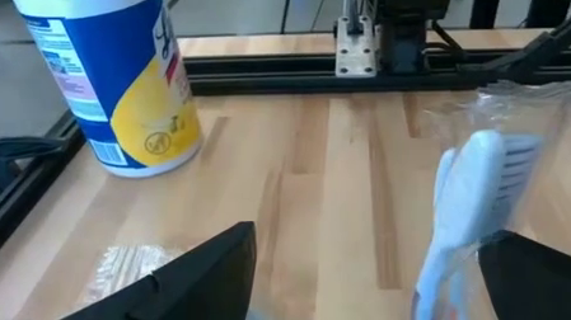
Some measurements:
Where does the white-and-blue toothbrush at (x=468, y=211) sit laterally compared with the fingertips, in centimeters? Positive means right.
2.2
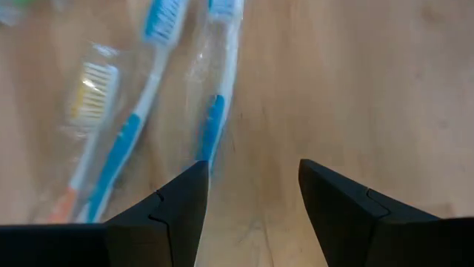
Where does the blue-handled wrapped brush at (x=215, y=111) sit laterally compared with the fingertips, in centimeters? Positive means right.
-2.0
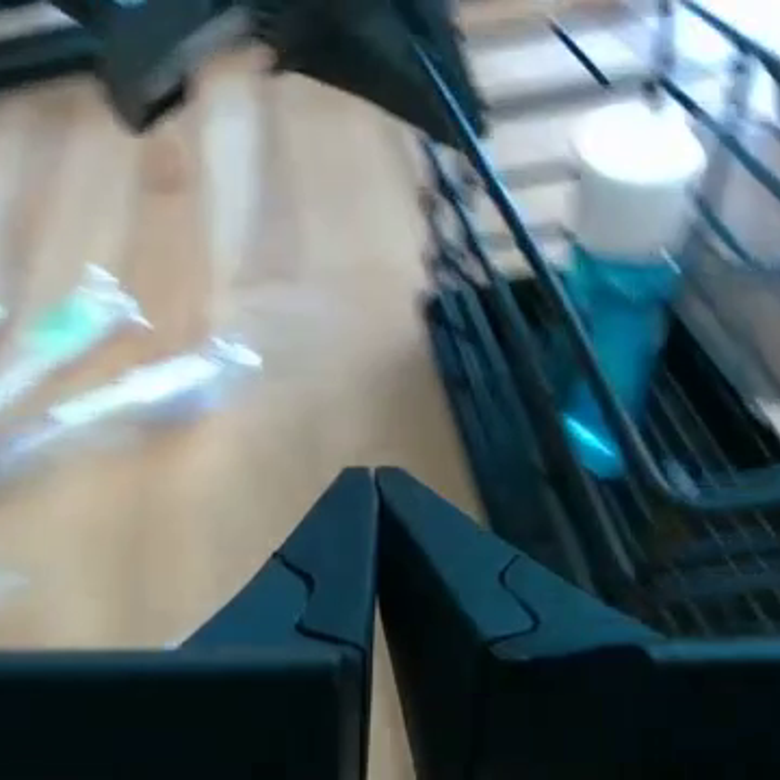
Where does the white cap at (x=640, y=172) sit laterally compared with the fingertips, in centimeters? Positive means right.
5.1
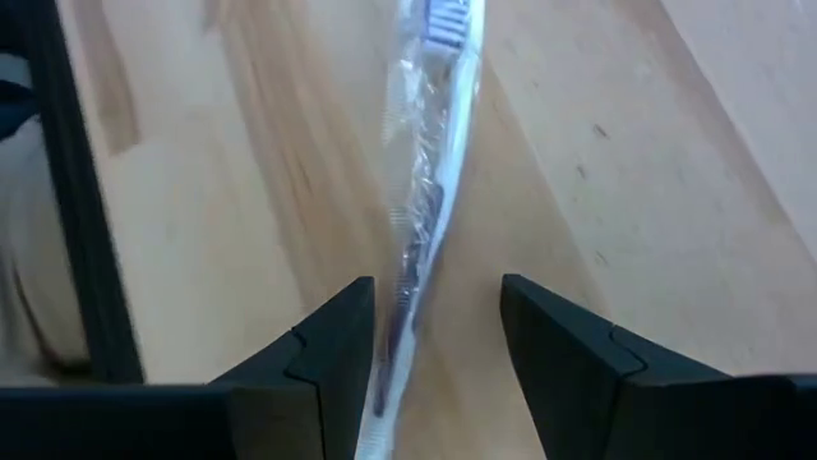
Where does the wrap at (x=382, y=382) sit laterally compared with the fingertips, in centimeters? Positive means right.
-1.7
